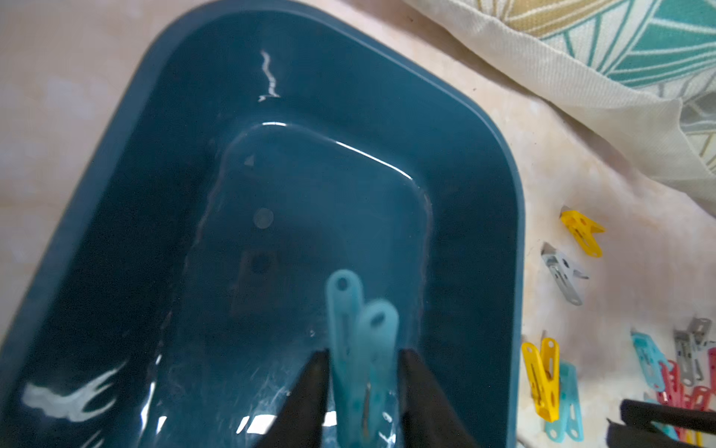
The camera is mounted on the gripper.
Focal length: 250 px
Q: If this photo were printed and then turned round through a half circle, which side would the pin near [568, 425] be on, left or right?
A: left
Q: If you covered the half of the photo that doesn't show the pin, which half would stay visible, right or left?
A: right
